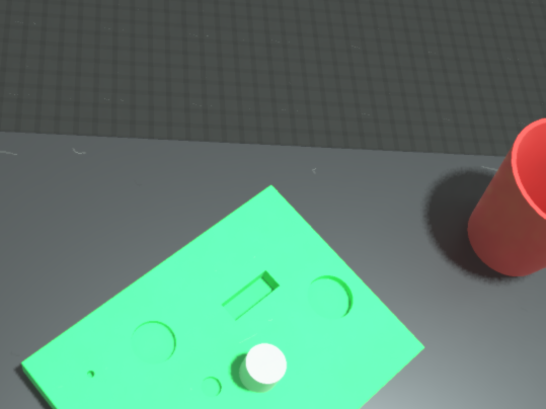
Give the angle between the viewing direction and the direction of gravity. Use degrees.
32°.
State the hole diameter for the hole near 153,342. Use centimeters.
3 centimeters.
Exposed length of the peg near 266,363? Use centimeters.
2 centimeters.
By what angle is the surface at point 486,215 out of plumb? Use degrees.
9°.
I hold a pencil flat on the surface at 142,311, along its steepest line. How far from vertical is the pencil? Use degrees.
90°.
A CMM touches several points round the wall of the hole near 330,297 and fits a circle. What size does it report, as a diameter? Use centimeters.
3 centimeters.
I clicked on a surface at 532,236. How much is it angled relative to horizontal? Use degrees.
81°.
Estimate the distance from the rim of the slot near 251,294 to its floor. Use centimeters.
1 centimeter.
